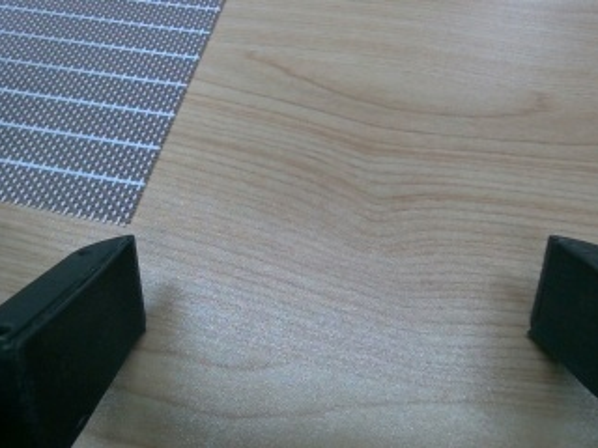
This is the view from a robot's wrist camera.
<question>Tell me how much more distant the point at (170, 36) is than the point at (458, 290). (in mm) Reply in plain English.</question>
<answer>40 mm, approximately.</answer>
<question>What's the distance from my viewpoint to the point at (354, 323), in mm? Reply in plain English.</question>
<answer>97 mm, roughly.</answer>
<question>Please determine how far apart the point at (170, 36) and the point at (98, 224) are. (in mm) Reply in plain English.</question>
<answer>Looks like 74 mm.</answer>
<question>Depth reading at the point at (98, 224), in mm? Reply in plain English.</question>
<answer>That's 109 mm.</answer>
